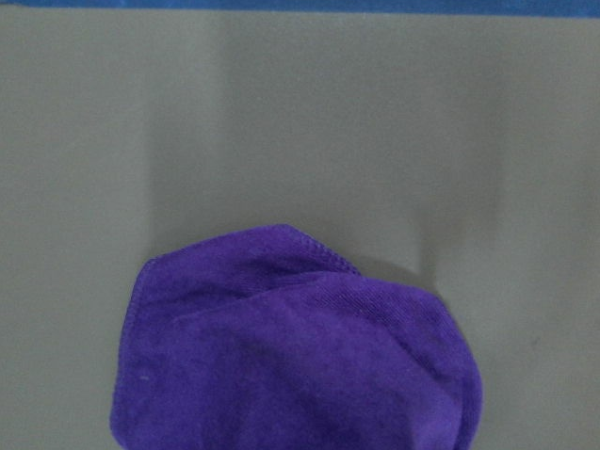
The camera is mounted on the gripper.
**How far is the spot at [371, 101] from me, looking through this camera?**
around 195 mm

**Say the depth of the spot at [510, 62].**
around 188 mm

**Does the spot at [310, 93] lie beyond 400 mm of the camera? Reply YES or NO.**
NO

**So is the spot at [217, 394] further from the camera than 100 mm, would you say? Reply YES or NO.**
YES

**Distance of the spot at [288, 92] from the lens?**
around 196 mm

